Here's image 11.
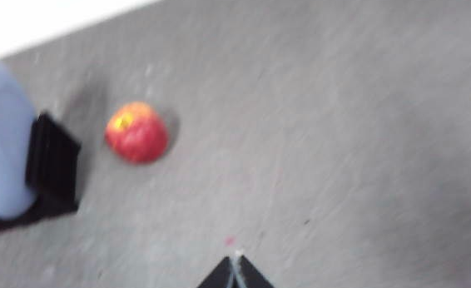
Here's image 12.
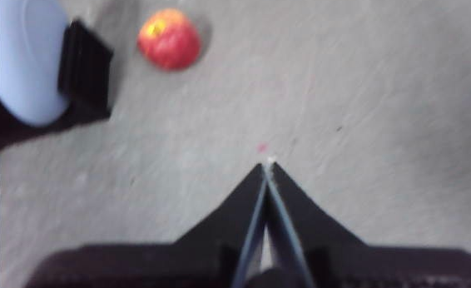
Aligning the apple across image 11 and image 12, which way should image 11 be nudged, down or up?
up

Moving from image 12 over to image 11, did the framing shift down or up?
up

